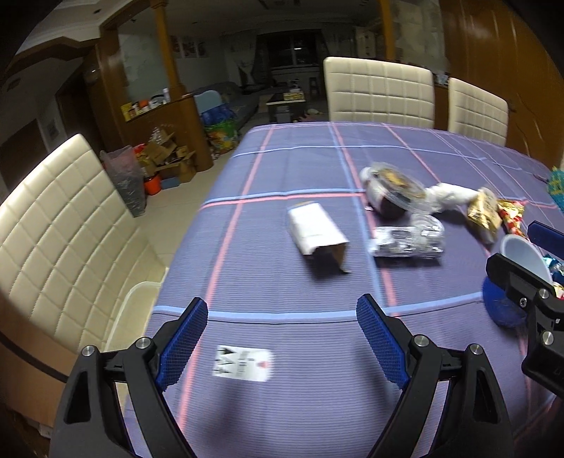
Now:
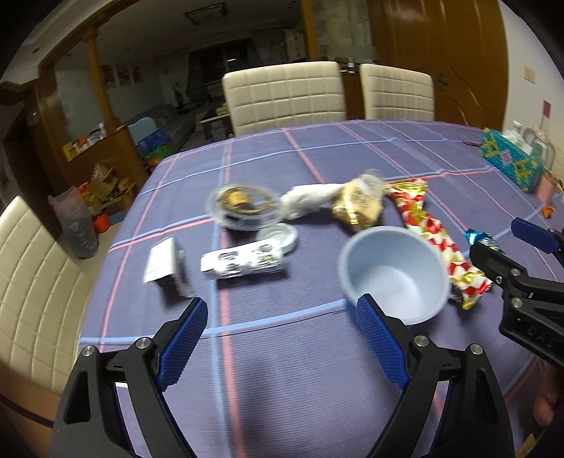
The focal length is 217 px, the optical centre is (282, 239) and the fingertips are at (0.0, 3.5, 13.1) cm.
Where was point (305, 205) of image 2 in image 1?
[449, 202]
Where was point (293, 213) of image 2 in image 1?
[436, 207]
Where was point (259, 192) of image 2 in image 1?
[408, 179]
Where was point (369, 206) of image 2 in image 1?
[495, 217]
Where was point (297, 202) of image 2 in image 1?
[445, 197]
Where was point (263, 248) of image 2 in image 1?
[430, 233]
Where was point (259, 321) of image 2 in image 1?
[424, 303]
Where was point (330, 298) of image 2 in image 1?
[473, 289]
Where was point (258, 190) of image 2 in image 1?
[406, 177]
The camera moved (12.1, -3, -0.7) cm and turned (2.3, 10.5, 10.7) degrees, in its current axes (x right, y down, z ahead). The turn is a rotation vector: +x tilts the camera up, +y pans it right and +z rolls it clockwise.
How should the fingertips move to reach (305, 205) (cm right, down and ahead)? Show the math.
Match in image 1: (449, 202)
Lens distortion: too large to triangulate
Estimated depth ≈ 23.5 cm
Right of the camera = (x − centre x) × depth ÷ focal length = (305 − 282) × 23.5 ÷ 217 = 2.5 cm
Down from the camera = (y − centre y) × depth ÷ focal length = (205 − 239) × 23.5 ÷ 217 = -3.7 cm
Offset = (right, down, depth) − fingertips = (2.5, -3.7, 23.5) − (0.0, 3.5, 13.1) = (2.5, -7.2, 10.4) cm
Between the fingers? no
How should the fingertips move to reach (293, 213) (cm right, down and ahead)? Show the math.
Match in image 1: (436, 207)
Lens distortion: too large to triangulate
Estimated depth ≈ 24.9 cm
Right of the camera = (x − centre x) × depth ÷ focal length = (293 − 282) × 24.9 ÷ 217 = 1.3 cm
Down from the camera = (y − centre y) × depth ÷ focal length = (213 − 239) × 24.9 ÷ 217 = -3.0 cm
Offset = (right, down, depth) − fingertips = (1.3, -3.0, 24.9) − (0.0, 3.5, 13.1) = (1.3, -6.5, 11.8) cm
Between the fingers? no
